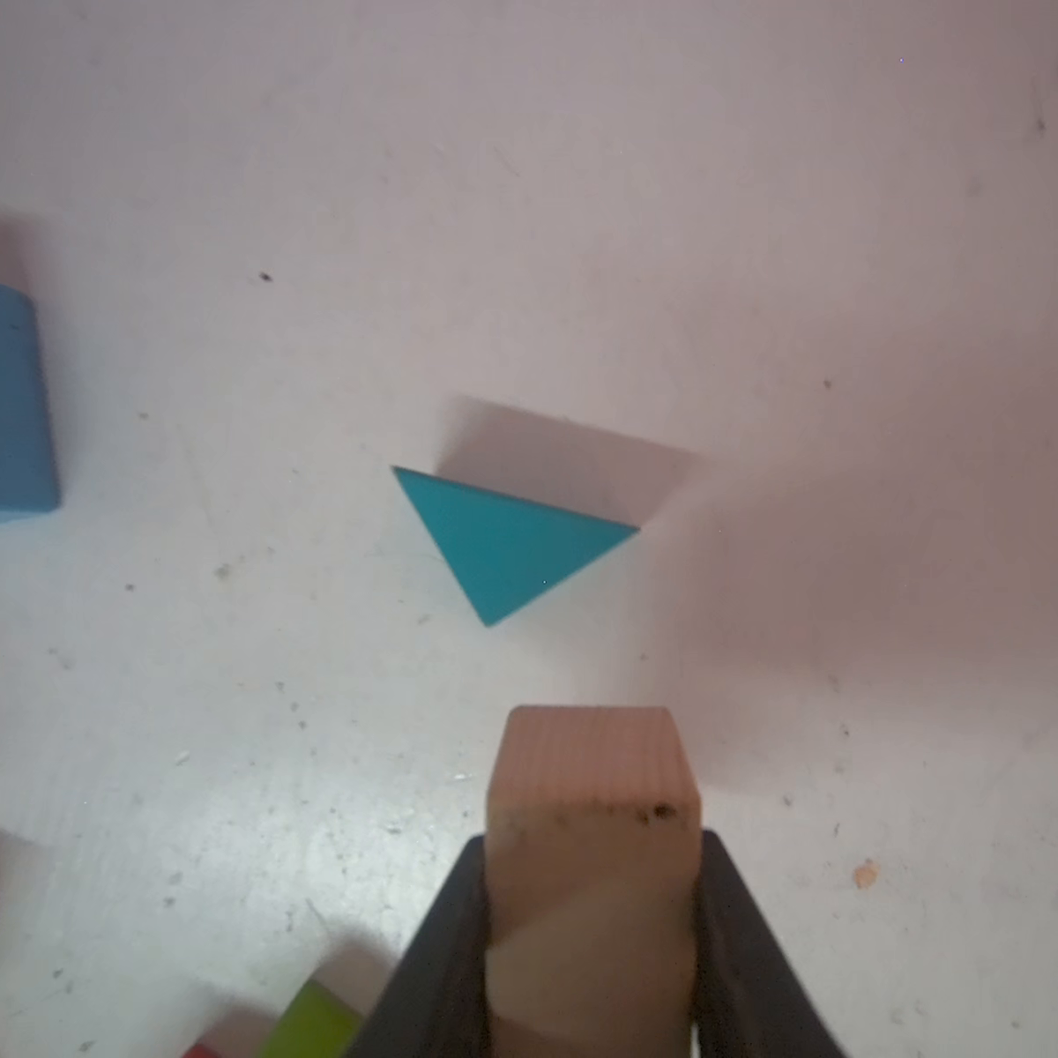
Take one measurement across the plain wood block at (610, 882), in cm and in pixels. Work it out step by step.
True size ≈ 2.8 cm
Edge pixels: (486, 882), (696, 882)
Size in the image = 696 − 486 = 210 px
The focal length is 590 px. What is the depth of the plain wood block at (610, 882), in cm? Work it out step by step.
Depth = focal length × true size / size in the image = 590 × 2.8 / 210 = 7.9 cm
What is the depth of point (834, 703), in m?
0.156
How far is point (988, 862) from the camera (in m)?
0.158
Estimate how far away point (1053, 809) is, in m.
0.158
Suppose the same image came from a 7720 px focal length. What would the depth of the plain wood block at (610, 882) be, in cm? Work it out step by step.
Depth = focal length × true size / size in the image = 7720 × 2.8 / 210 = 102.9 cm
